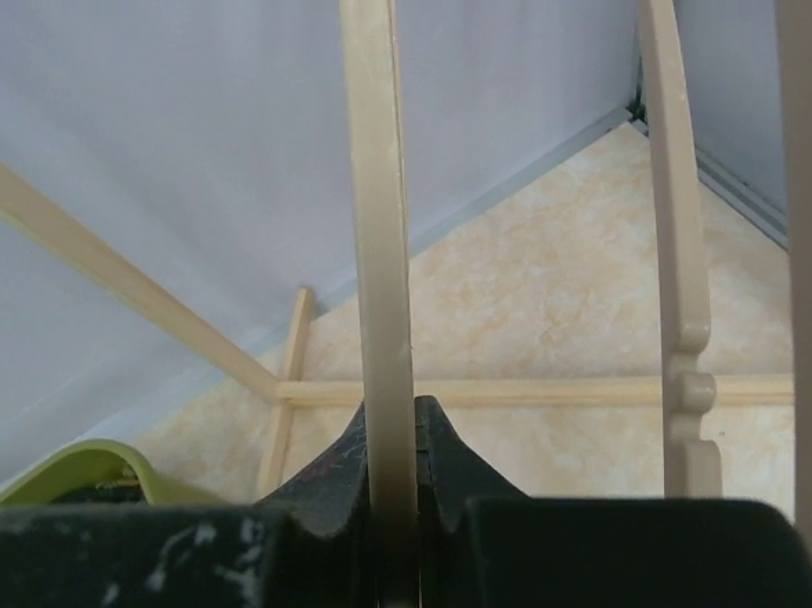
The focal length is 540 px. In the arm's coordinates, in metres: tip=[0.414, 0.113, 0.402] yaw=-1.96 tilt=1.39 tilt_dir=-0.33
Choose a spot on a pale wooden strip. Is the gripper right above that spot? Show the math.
Pale wooden strip: at (3, 192)
Going straight down, the gripper lands at: (543, 564)
Gap right in the picture ≈ -0.242 m
Gap up in the picture ≈ 0.161 m
Picture right, in the arm's axes = (cos(yaw), sin(yaw)) = (cos(-1.96), sin(-1.96)) = (-0.379, -0.925)
Picture up, in the arm's axes = (-sin(yaw), cos(yaw)) = (0.925, -0.379)
Move = gap right * picture right + gap up * picture up = -0.242 * (-0.379, -0.925) + 0.161 * (0.925, -0.379) = (0.241, 0.163) m
Target = tip + move = (0.414, 0.113) + (0.241, 0.163) = (0.655, 0.276) m
Length of the move = sqrt(0.241^2 + 0.163^2) = 0.291 m
Lined up (within 0.02 m)? 0.291 >= 0.02, so no
